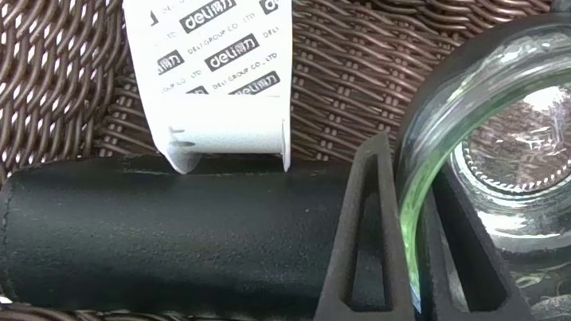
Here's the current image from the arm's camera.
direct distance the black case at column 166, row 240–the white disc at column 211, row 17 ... 65 mm
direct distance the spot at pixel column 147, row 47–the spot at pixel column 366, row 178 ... 62 mm
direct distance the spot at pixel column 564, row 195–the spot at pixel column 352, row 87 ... 98 mm
